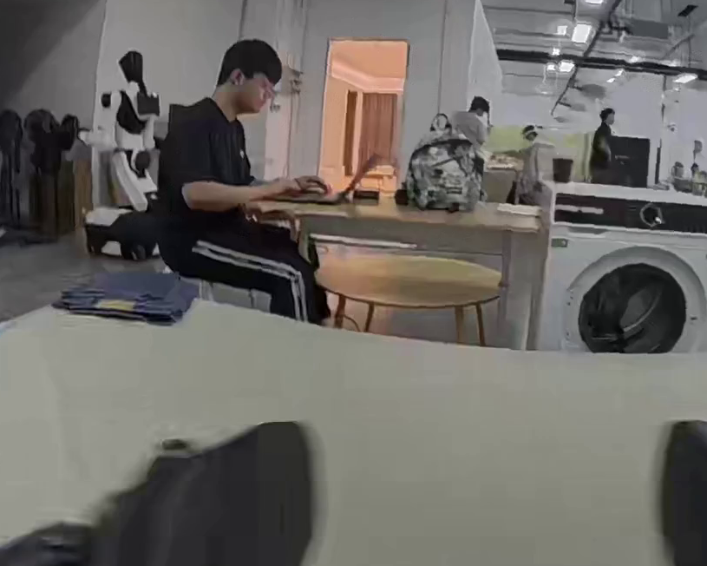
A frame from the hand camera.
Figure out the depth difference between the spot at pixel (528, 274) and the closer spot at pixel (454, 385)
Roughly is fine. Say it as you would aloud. Seventy-six centimetres
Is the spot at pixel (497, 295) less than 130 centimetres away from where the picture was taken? No
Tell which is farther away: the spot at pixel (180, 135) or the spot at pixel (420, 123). The spot at pixel (420, 123)
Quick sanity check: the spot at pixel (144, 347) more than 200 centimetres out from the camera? No
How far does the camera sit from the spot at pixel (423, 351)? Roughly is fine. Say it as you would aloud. Ninety-two centimetres
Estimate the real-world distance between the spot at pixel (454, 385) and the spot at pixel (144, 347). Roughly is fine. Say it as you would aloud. Fifty-four centimetres
